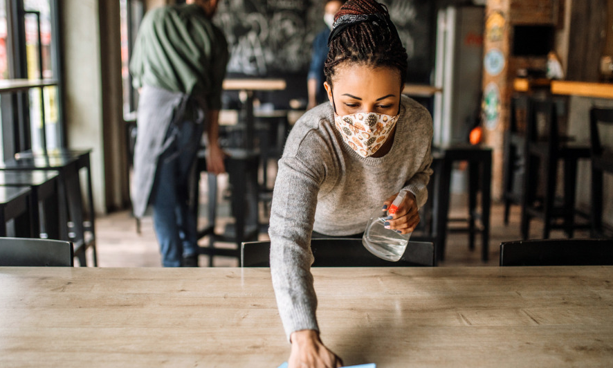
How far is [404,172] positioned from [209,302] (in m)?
0.51

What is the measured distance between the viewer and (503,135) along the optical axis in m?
5.25

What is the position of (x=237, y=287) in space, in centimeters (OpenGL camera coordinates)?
(-14, -21, -112)

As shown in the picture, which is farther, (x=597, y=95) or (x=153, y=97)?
(x=597, y=95)

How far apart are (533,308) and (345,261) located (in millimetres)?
457

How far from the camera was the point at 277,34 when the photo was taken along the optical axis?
8114 mm

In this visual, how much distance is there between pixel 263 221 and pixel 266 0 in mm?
4653

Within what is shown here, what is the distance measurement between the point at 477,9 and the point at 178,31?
5.81 m

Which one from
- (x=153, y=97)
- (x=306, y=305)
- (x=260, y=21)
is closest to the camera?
(x=306, y=305)

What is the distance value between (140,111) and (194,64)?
37cm

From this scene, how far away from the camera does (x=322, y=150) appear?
1.07 m

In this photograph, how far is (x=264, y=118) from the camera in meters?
5.12

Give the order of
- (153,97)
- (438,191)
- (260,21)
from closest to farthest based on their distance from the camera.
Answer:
(153,97) < (438,191) < (260,21)

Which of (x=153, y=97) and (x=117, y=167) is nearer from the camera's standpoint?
(x=153, y=97)

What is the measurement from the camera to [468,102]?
7634 mm

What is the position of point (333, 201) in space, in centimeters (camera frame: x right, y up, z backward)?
(6, -4, -122)

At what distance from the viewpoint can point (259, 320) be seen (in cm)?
97

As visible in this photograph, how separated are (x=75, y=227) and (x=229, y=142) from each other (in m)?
3.34

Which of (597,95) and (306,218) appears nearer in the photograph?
(306,218)

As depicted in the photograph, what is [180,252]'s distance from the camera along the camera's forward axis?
9.37 feet

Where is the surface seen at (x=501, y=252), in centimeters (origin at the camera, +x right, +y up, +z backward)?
(45, -16, -128)

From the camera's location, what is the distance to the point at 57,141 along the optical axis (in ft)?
14.1

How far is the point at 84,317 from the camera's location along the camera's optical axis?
978mm
